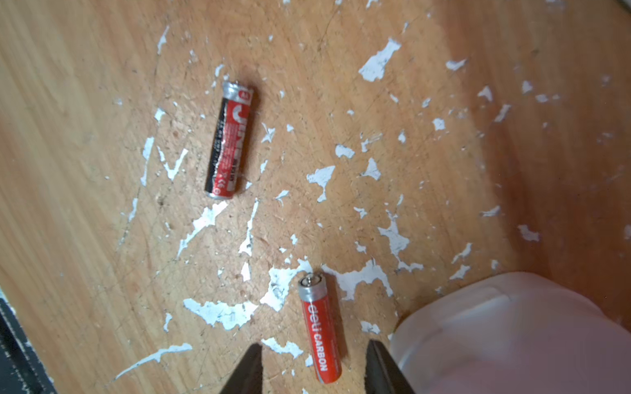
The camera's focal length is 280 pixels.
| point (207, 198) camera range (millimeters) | 137 |
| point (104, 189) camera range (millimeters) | 141 |
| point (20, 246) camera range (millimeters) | 149 |
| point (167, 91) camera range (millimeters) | 131 |
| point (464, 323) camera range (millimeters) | 112 |
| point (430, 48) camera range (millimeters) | 120 |
